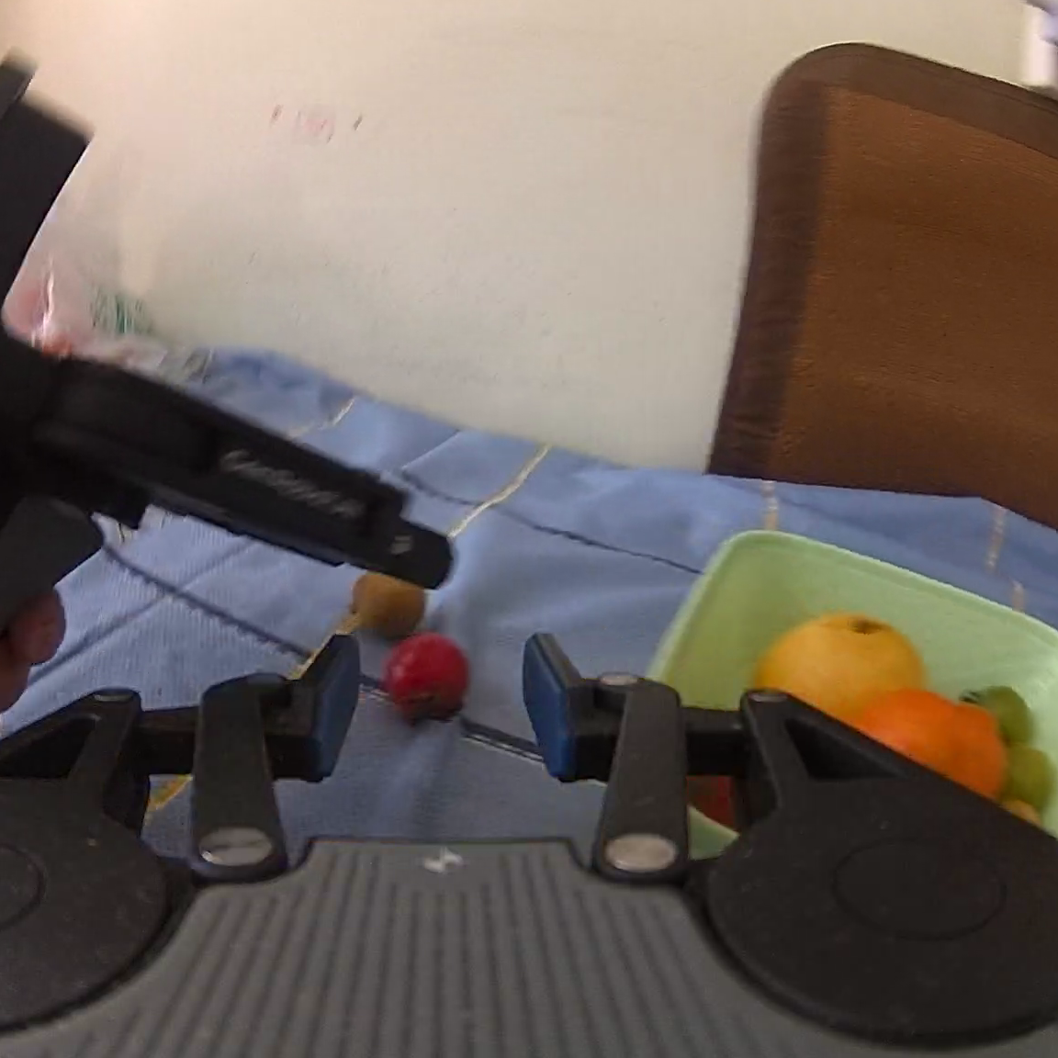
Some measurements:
For horizontal centring in the image, the yellow fruit at (840, 658) has to move to the left.
The horizontal direction the bin at (730, 598) must move in the image to reach the red fruit at (427, 676) is left.
If the robot picked up the yellow fruit at (840, 658), it would carry it to the kiwi by moving it to the left in the frame.
